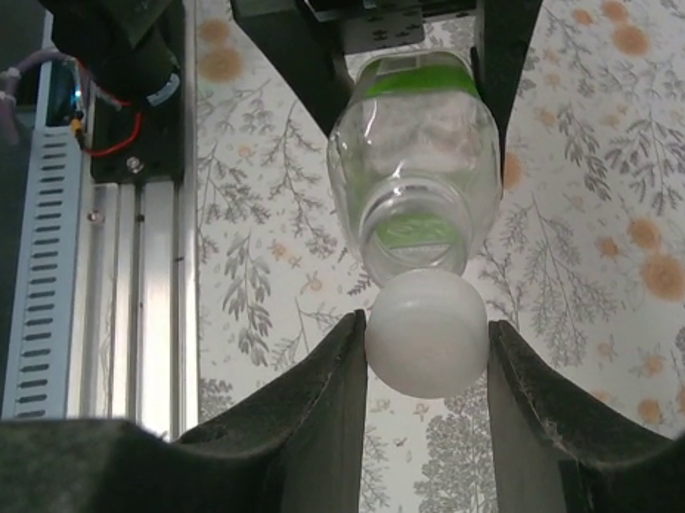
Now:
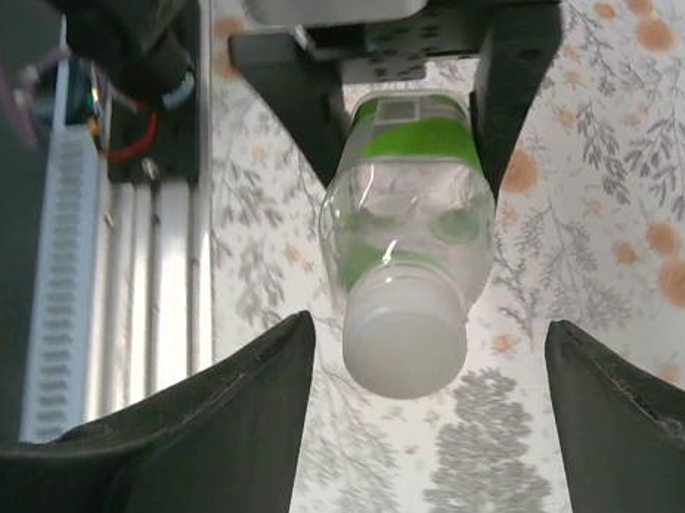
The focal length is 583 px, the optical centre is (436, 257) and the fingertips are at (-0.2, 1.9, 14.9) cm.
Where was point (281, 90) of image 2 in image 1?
[284, 40]
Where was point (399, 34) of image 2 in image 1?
out of view
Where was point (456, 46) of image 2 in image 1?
out of view
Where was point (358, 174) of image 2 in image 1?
[361, 110]
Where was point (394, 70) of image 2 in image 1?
[393, 31]
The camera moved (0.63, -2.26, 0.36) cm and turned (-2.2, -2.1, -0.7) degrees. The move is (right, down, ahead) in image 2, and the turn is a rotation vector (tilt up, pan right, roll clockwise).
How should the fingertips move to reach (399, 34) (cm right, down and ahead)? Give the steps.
In image 1: out of view, so can't triangulate
Depth ≈ 20.0 cm
Right of the camera = (x - centre x) * depth / focal length = (399 - 436) * 20.0 / 583 = -1.3 cm
Down from the camera = (y - centre y) * depth / focal length = (34 - 257) * 20.0 / 583 = -7.7 cm
Offset = (right, down, depth) - fingertips = (-1.3, -7.7, 20.0) - (-0.2, 1.9, 14.9) = (-1.1, -9.6, 5.1) cm
Would closing now pinch that exact spot? no
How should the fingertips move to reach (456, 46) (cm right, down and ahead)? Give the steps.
In image 1: out of view, so can't triangulate
Depth ≈ 21.4 cm
Right of the camera = (x - centre x) * depth / focal length = (456 - 436) * 21.4 / 583 = 0.7 cm
Down from the camera = (y - centre y) * depth / focal length = (46 - 257) * 21.4 / 583 = -7.7 cm
Offset = (right, down, depth) - fingertips = (0.7, -7.7, 21.4) - (-0.2, 1.9, 14.9) = (0.9, -9.6, 6.5) cm
Would closing now pinch that exact spot? no
